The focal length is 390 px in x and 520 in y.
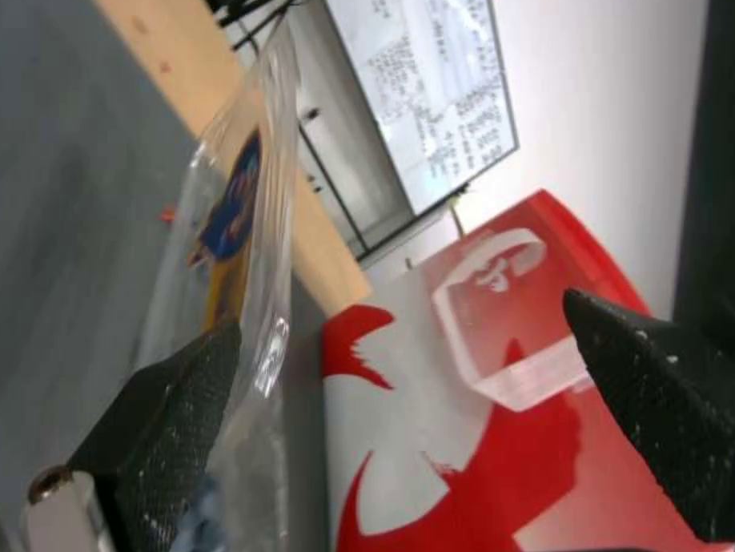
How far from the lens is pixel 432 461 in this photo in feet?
1.019

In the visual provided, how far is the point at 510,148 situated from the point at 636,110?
3.222ft

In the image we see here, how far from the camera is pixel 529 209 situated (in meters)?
0.400

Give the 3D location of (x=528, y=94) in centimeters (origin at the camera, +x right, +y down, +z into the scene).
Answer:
(114.9, -97.2, 279.3)

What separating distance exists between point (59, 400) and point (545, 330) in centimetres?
31.1

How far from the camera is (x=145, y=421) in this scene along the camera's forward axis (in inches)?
2.89

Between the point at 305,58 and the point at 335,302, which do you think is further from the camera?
the point at 305,58

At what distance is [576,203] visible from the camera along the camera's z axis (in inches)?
132.27

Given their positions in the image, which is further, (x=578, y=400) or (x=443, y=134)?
(x=443, y=134)

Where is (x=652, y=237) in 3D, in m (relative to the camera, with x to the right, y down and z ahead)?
(2.735, -0.277, 3.725)

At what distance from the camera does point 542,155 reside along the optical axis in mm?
3081

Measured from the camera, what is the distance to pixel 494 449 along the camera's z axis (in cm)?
29.2

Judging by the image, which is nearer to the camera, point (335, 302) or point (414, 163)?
point (335, 302)

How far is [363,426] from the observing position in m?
0.359

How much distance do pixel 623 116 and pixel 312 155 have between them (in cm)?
239.6

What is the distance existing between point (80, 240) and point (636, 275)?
185.60 inches

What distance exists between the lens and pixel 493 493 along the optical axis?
278 mm

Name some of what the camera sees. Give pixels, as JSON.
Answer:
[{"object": "clear lid", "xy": [246, 221]}]
